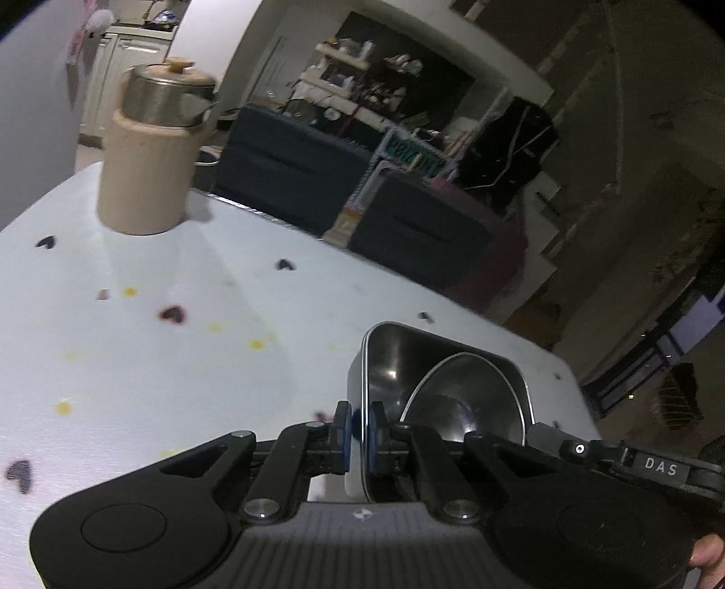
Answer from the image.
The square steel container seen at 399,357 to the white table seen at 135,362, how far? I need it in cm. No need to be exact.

Around 26 centimeters.

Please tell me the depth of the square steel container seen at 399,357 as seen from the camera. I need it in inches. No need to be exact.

Around 8 inches.

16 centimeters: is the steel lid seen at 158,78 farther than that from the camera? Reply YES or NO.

YES.

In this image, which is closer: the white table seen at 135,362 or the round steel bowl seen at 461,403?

The round steel bowl.

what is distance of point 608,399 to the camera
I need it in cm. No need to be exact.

Around 218 centimeters.

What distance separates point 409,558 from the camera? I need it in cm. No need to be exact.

Around 5 centimeters.

